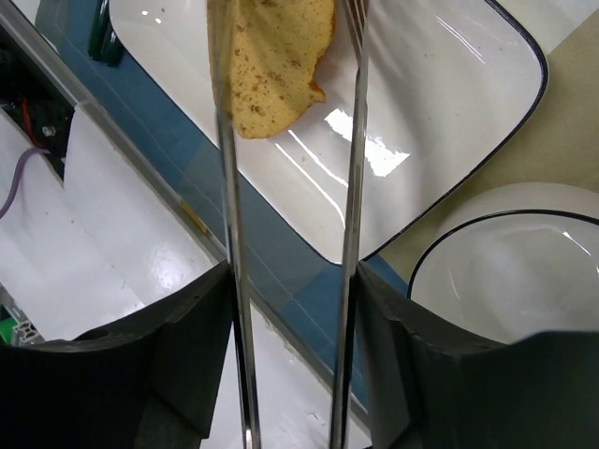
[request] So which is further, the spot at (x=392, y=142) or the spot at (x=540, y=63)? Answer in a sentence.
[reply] For the spot at (x=392, y=142) versus the spot at (x=540, y=63), the deeper object is the spot at (x=392, y=142).
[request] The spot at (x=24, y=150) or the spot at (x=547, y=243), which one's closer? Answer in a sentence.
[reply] Between the spot at (x=24, y=150) and the spot at (x=547, y=243), the nearer to the camera turns out to be the spot at (x=547, y=243).
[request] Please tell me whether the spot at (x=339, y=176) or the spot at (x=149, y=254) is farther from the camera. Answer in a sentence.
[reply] In terms of distance to the camera, between the spot at (x=339, y=176) and the spot at (x=149, y=254) the larger belongs to the spot at (x=149, y=254).
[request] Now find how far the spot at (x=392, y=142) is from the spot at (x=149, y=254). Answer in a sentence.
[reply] The spot at (x=392, y=142) lies at a distance from the spot at (x=149, y=254) of about 28.7cm.
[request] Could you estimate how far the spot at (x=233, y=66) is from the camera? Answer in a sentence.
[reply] In this image, the depth of the spot at (x=233, y=66) is roughly 21.1cm.
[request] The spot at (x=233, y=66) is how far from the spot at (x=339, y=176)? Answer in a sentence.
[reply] The actual distance between the spot at (x=339, y=176) and the spot at (x=233, y=66) is close to 8.9cm.
